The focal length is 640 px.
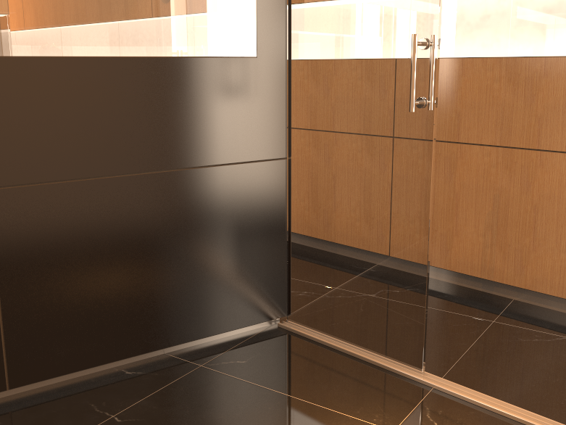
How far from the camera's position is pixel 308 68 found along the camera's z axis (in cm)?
316

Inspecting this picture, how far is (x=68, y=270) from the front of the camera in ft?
9.21

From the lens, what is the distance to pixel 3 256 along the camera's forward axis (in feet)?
8.65

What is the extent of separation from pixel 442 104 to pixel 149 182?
6.61 ft

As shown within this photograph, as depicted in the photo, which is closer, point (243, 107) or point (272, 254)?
point (243, 107)

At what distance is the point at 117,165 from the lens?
285cm

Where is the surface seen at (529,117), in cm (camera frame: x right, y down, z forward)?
(140, -54, 366)

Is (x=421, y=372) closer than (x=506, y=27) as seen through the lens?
Yes

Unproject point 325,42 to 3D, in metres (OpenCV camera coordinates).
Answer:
(0.20, -0.81, 3.05)

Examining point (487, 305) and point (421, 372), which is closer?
point (421, 372)

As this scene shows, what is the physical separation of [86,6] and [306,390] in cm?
190

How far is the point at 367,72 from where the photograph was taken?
291cm

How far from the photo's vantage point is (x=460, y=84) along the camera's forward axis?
3921 millimetres

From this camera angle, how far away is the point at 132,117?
285cm

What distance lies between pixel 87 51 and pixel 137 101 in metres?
0.30

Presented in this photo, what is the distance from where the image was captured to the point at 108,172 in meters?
2.83

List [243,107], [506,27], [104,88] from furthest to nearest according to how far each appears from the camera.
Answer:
[506,27]
[243,107]
[104,88]

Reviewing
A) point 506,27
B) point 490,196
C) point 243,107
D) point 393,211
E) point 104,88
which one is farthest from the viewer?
point 490,196

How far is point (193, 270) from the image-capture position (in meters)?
3.17

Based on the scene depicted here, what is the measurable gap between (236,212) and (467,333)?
1402mm

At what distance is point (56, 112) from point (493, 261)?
2.69 metres

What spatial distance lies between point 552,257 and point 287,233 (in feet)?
5.05

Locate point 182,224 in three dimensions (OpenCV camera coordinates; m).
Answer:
(-0.49, 0.06, 3.09)
